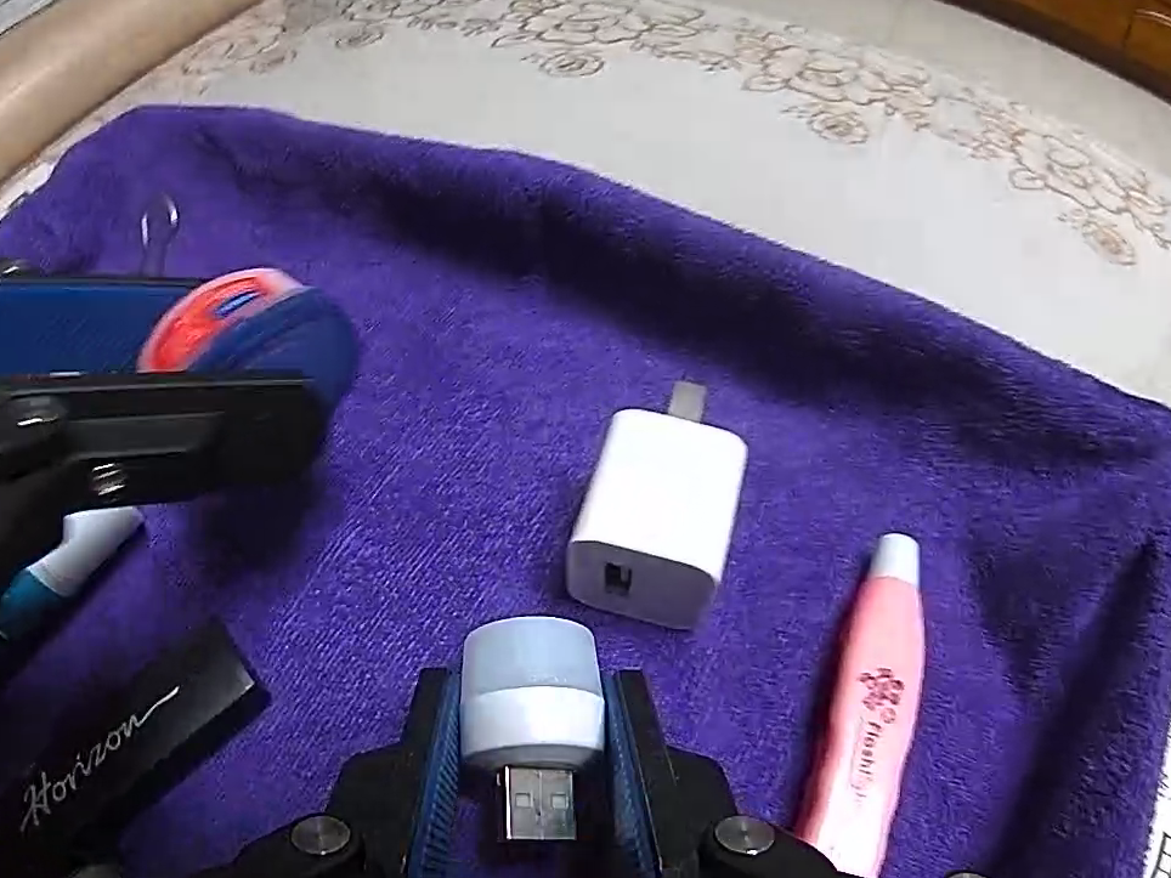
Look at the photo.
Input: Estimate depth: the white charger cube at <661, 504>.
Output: About 12 centimetres
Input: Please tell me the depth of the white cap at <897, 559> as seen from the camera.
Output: About 13 centimetres
